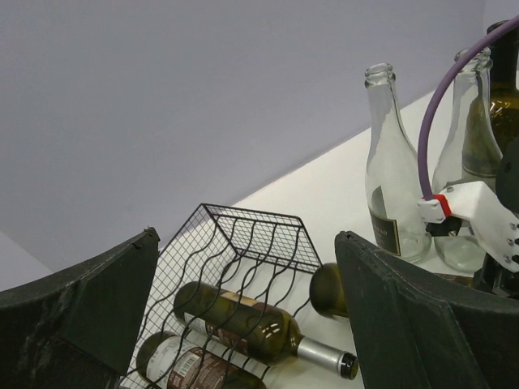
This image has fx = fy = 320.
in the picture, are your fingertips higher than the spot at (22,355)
Yes
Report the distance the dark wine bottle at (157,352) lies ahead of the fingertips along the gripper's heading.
35 millimetres
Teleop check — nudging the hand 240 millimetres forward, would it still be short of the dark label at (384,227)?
No
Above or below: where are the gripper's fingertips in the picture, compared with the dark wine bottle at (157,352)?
Above
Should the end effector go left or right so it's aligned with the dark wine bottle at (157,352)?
Left
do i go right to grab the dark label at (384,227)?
Yes
